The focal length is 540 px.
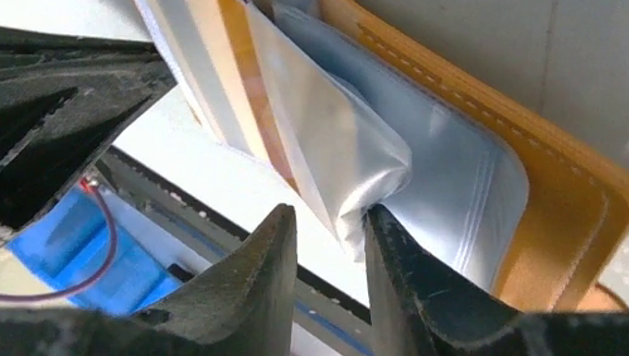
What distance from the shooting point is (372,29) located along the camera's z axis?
0.113m

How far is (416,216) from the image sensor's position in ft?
0.461

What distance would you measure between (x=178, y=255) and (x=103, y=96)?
43.9cm

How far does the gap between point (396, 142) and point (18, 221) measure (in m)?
0.144

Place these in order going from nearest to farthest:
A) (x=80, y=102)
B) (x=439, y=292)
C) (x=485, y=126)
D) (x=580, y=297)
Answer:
(x=439, y=292) → (x=485, y=126) → (x=580, y=297) → (x=80, y=102)

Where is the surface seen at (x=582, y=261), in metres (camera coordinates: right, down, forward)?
(0.062, 0.019, 0.123)

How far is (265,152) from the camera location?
171 millimetres

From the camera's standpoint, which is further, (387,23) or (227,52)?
(227,52)

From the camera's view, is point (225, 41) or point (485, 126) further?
point (225, 41)

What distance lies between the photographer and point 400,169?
123mm

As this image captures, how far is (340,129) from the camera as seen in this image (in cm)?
12.2

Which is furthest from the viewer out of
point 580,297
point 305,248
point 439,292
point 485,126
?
point 305,248

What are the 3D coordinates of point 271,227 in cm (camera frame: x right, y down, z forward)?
(-0.9, 1.1, 12.2)

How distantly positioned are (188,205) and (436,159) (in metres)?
0.289

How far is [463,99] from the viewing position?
0.362 feet

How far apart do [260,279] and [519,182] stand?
59 millimetres

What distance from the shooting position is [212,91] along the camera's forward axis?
169 mm

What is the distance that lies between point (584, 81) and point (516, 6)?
1.9 centimetres

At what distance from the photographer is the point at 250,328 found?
70 millimetres

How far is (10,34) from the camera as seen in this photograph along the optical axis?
0.175 m

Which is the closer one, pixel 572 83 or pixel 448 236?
pixel 572 83

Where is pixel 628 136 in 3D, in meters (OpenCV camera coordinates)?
(0.058, -0.008, 0.098)
